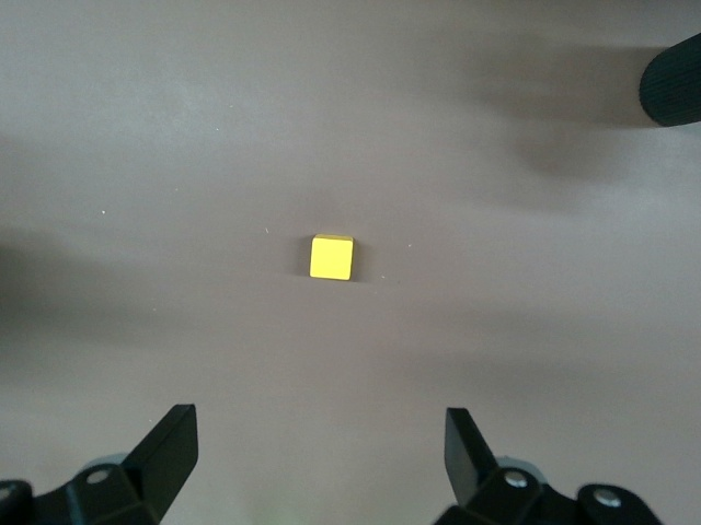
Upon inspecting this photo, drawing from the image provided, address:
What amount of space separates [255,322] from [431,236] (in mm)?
267

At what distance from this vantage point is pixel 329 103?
0.54 metres

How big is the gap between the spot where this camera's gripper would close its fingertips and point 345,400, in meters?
0.47

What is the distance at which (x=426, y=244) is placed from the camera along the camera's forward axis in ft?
1.86

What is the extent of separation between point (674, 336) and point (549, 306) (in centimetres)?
18.5

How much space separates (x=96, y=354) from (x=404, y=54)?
0.59m

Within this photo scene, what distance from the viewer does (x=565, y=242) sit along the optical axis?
1.858 ft

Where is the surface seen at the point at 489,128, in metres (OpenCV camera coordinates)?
(0.174, -0.174, 0.541)

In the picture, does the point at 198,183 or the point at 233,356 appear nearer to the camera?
the point at 198,183

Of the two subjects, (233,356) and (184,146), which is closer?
(184,146)

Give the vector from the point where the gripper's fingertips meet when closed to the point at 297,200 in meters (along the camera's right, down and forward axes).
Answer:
(-0.063, -0.143, 0.395)

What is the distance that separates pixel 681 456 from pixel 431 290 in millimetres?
457

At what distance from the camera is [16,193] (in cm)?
55.8

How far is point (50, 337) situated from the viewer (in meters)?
0.59

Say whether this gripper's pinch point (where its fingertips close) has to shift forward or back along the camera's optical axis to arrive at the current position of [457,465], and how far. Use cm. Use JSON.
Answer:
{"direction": "back", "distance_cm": 3.3}

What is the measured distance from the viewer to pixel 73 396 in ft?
2.01

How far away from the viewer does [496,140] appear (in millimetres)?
543

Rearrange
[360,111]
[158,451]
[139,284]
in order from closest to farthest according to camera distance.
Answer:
1. [158,451]
2. [360,111]
3. [139,284]

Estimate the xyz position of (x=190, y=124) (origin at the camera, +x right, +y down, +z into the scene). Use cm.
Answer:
(-21.0, -18.0, 54.1)

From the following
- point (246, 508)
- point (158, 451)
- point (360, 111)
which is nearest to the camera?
point (158, 451)

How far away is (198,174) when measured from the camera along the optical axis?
55.3cm

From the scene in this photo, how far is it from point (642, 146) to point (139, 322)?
28.13 inches

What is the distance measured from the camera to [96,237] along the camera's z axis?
56.9 cm

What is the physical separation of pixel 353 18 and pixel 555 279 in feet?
1.41

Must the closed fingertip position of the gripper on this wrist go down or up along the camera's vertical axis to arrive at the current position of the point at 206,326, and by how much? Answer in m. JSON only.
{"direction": "down", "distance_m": 0.027}

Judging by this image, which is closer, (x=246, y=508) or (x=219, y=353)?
(x=219, y=353)

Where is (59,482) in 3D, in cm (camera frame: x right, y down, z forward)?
(-44.6, 33.3, 63.8)
